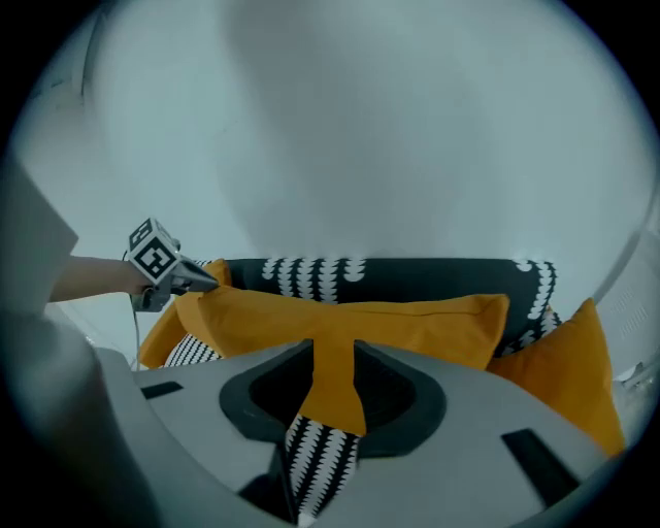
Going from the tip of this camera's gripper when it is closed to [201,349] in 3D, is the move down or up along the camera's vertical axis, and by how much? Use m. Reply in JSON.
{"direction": "down", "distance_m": 0.350}

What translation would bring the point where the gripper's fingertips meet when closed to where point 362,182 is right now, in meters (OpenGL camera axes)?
(0.063, 0.206, -0.152)

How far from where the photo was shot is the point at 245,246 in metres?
0.490

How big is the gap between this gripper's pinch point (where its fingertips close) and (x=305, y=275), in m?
0.301

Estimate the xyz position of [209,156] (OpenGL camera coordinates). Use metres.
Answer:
(-0.322, 0.292, -0.297)

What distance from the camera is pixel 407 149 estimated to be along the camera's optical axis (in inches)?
7.83

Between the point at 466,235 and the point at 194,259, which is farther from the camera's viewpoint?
the point at 194,259

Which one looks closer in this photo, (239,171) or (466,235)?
(466,235)

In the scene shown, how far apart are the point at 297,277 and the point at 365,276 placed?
0.597 feet

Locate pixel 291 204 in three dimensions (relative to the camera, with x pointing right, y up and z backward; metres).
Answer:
(-0.091, 0.140, -0.335)

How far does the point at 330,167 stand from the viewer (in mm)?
258

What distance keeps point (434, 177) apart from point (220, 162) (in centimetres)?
48.3

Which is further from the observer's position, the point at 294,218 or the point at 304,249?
the point at 304,249

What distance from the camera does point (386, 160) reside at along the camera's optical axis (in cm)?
22.2

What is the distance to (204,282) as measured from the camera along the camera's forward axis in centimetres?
26.1

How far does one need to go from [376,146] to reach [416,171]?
0.077m

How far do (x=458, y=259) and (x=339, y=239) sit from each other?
10.56 inches

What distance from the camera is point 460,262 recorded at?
0.897 feet

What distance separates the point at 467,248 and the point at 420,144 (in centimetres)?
22.3

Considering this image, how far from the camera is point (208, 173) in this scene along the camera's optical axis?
0.335 m

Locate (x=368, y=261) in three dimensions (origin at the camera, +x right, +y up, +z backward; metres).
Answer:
(0.086, 0.010, -0.351)

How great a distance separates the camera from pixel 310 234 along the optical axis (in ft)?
1.228

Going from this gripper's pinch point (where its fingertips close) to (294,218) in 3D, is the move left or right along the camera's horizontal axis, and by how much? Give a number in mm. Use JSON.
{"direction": "left", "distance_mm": 81}

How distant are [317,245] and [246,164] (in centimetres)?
26.0

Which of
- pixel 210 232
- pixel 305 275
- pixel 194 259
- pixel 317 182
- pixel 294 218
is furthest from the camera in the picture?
pixel 194 259

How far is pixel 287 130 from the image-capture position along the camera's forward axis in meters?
0.229

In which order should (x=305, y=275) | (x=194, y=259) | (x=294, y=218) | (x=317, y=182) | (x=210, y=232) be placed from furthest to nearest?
1. (x=194, y=259)
2. (x=210, y=232)
3. (x=305, y=275)
4. (x=294, y=218)
5. (x=317, y=182)
